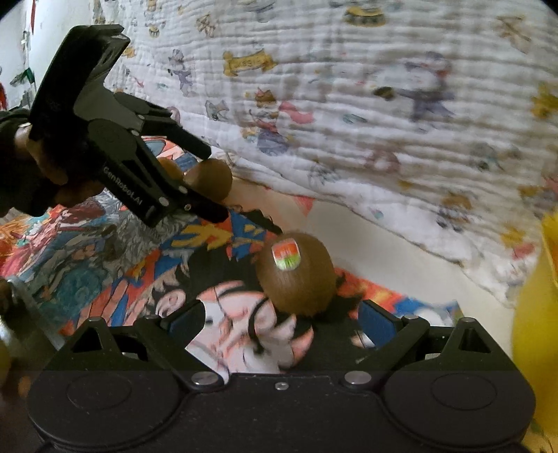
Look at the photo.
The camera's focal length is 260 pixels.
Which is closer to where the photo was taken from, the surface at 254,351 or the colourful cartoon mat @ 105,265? the surface at 254,351
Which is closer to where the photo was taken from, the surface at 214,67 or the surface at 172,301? the surface at 172,301
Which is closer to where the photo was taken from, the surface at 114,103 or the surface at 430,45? the surface at 430,45
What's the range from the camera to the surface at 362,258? 23.5 cm
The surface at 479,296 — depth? 19.5 cm
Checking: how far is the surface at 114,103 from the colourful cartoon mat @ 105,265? 15.8 cm
